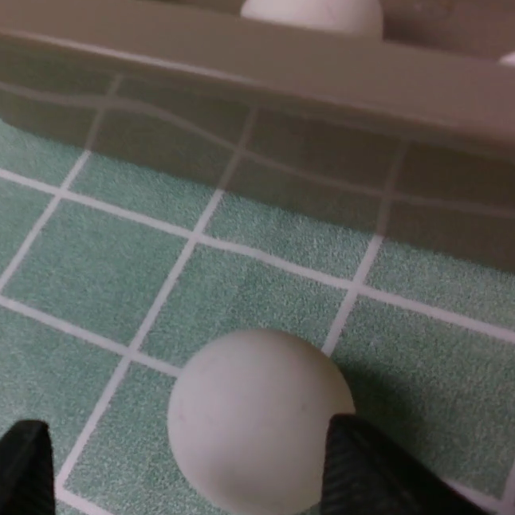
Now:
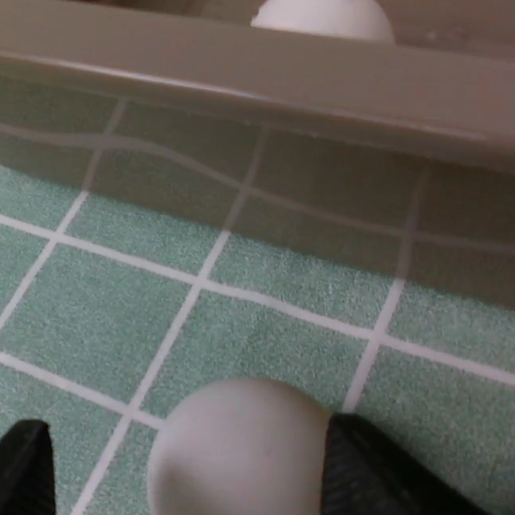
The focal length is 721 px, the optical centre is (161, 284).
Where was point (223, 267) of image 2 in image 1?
[217, 223]
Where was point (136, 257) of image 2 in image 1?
[136, 213]
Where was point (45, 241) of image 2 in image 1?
[50, 196]
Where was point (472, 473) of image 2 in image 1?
[435, 407]
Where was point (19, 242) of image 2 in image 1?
[25, 197]
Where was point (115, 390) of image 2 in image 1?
[116, 334]
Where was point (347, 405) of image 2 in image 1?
[326, 347]
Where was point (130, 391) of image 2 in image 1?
[130, 335]
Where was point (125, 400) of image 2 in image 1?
[125, 343]
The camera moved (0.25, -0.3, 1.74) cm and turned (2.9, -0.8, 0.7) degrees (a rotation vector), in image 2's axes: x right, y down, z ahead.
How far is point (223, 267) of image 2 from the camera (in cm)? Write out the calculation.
Match in image 1: (217, 223)
Lens distortion: small
With the camera's turn undone = (217, 223) rotated by (-2.9, 0.8, -0.7) degrees = (226, 259)
Disparity in y = 259 − 267 = -8 px, too small to triangulate
Estimated depth ≈ 21.2 cm
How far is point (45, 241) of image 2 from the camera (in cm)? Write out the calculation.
Match in image 1: (50, 196)
Lens distortion: small
With the camera's turn undone = (50, 196) rotated by (-2.9, 0.8, -0.7) degrees = (60, 234)
Disparity in x = 60 − 45 = 15 px
Pixels from centre = 60 − 161 = -101 px
Depth = (focal length × move right − pixels from centre × move ahead) ÷ disparity = (721 × 0.25 − (-101) × 1.74) ÷ 15 = (180.25 − (-175.74)) ÷ 15 = 355.99 ÷ 15 = 23.7 cm
